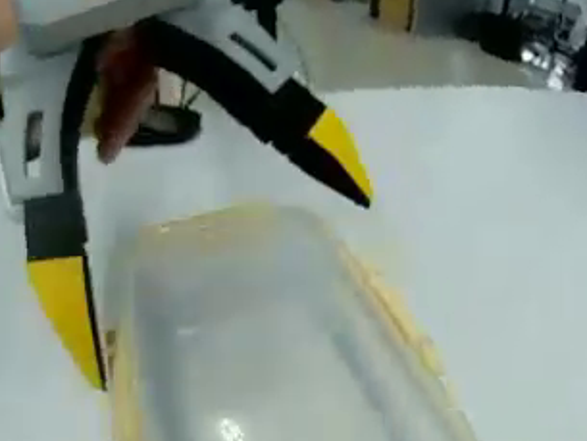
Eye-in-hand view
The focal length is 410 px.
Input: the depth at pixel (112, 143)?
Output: It's 187 mm away.
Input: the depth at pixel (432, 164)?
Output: It's 397 mm away.
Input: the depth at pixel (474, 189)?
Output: It's 362 mm away.
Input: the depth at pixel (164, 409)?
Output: It's 192 mm away.
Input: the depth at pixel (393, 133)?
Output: It's 451 mm away.
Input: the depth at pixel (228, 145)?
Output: It's 429 mm away.
